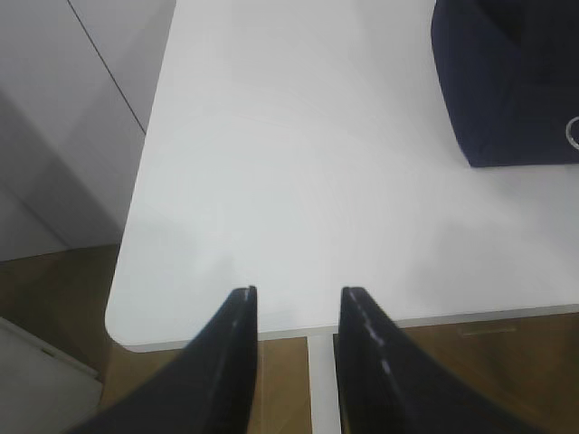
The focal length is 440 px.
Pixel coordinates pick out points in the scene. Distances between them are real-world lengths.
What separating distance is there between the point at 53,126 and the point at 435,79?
77.7 centimetres

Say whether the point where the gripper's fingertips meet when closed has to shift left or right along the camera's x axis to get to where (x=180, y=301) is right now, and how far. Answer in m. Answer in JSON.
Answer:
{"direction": "left", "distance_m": 0.090}

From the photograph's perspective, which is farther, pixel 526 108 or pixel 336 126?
pixel 336 126

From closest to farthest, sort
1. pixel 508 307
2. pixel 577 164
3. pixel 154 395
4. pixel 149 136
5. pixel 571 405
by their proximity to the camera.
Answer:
pixel 154 395 < pixel 508 307 < pixel 577 164 < pixel 149 136 < pixel 571 405

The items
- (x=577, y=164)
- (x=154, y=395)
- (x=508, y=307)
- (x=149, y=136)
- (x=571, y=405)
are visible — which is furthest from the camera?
(x=571, y=405)

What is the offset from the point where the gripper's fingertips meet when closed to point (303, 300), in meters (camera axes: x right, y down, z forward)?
(0.009, 0.045, 0.228)

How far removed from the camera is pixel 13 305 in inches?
49.81

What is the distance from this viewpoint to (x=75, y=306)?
123.3cm

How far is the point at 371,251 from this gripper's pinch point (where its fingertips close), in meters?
0.255

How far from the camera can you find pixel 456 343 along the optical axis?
1.030 metres

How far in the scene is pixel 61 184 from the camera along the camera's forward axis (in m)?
1.072

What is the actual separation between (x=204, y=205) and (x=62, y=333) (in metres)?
0.994

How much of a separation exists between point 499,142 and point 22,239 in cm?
127.5

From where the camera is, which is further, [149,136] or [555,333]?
[555,333]

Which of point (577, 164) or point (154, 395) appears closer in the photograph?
point (154, 395)

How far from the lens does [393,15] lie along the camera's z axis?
565 mm

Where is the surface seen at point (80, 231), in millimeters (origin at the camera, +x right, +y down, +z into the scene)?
(-576, 79, 1232)

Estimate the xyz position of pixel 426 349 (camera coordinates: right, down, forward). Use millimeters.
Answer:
(315, 339, 1031)

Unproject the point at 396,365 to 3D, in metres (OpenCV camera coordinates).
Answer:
(0.019, 0.029, 0.079)

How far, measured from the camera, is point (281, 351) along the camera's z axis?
106.1 cm

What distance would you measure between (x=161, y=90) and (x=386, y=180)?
295 millimetres

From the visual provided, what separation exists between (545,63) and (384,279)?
0.188 metres

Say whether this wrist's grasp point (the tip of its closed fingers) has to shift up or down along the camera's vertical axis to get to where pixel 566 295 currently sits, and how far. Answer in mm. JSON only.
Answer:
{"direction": "down", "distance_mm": 36}

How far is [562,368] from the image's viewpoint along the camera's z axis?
3.162 feet

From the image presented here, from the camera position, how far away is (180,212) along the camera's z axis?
1.361 feet

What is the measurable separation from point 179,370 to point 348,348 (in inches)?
1.63

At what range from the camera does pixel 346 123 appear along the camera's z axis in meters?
0.462
